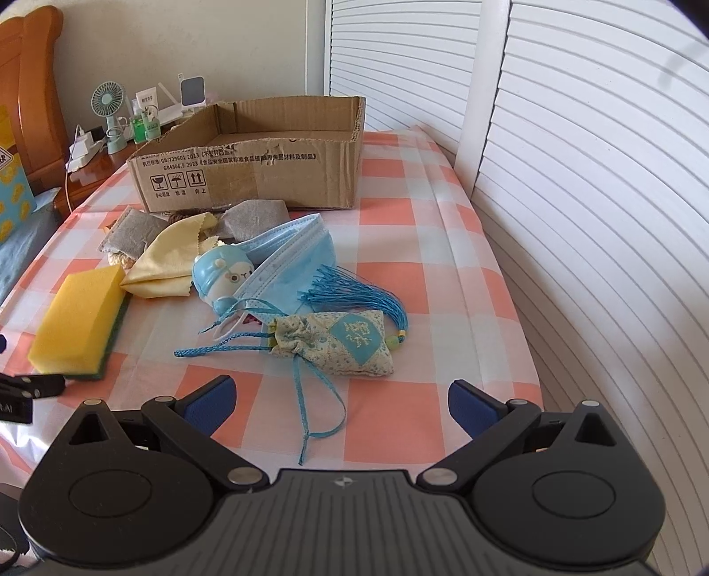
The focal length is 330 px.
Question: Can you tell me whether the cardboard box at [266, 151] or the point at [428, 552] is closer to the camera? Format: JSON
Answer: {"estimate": "point at [428, 552]"}

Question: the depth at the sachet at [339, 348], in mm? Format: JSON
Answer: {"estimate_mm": 185}

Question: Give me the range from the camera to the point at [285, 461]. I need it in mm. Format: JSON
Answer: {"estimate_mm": 157}

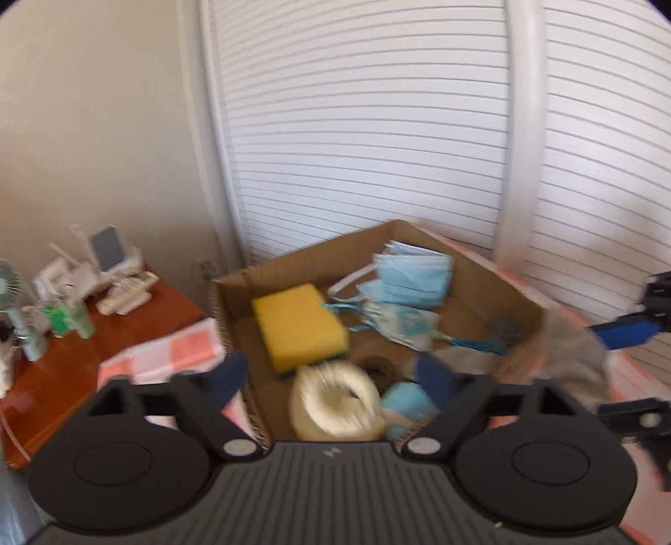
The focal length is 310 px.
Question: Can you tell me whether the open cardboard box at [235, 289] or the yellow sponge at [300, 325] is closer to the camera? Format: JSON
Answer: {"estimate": "yellow sponge"}

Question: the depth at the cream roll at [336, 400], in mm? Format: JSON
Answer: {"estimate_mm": 224}

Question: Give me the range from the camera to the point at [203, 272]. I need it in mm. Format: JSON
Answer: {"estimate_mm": 932}

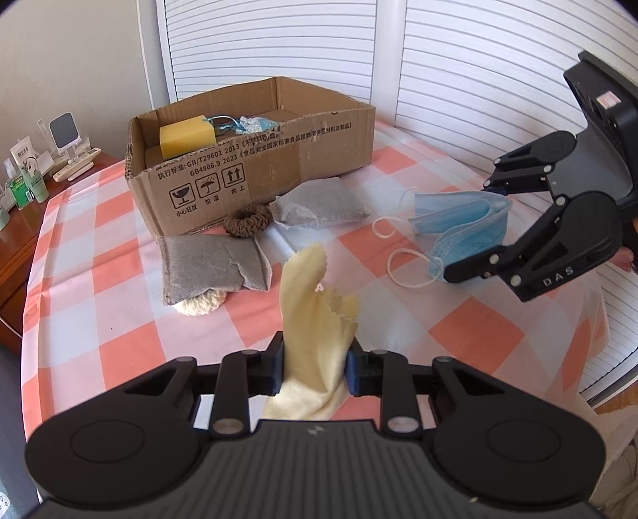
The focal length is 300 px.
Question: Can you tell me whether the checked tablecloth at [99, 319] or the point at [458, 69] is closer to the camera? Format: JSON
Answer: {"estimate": "checked tablecloth at [99, 319]"}

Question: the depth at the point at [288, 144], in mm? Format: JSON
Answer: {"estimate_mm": 252}

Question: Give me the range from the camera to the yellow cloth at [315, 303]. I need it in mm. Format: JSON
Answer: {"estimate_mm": 143}

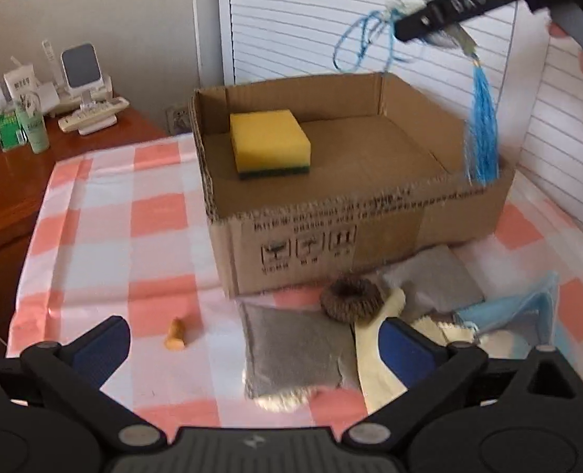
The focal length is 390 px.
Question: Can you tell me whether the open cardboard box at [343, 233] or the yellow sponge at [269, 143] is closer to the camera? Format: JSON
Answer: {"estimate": "open cardboard box"}

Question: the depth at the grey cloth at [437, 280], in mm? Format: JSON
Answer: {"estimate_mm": 275}

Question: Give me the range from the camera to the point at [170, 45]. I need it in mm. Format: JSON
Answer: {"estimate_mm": 885}

